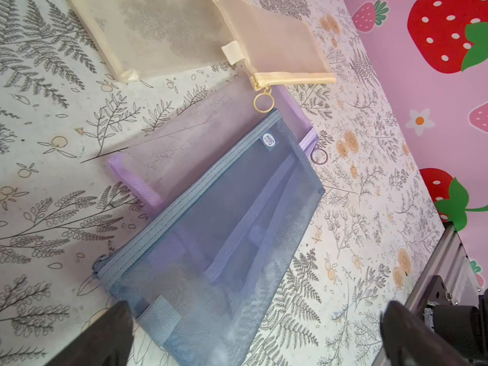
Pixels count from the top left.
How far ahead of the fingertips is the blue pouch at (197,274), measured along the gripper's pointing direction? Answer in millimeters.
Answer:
The blue pouch at (197,274): 87 mm.
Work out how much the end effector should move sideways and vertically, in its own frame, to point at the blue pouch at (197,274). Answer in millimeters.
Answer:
Move 52 mm left and 82 mm down.
